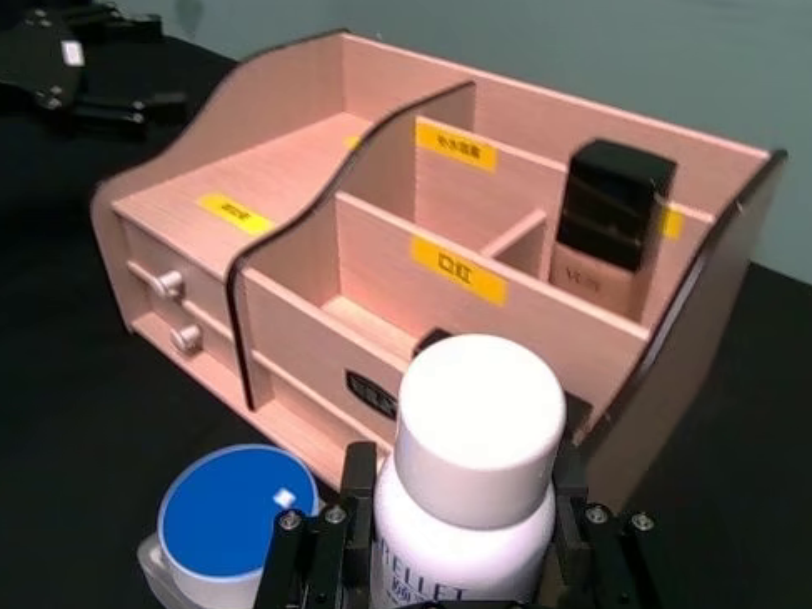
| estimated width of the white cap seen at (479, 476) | 3 cm |
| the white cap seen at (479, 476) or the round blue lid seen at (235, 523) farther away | the round blue lid |
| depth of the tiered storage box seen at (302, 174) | 38 cm |
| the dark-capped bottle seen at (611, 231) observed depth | 26 cm |
